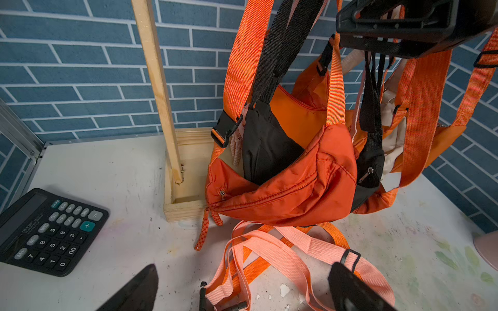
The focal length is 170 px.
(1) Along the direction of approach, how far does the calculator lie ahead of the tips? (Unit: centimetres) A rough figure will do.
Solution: 18 centimetres
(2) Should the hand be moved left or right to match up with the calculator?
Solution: left
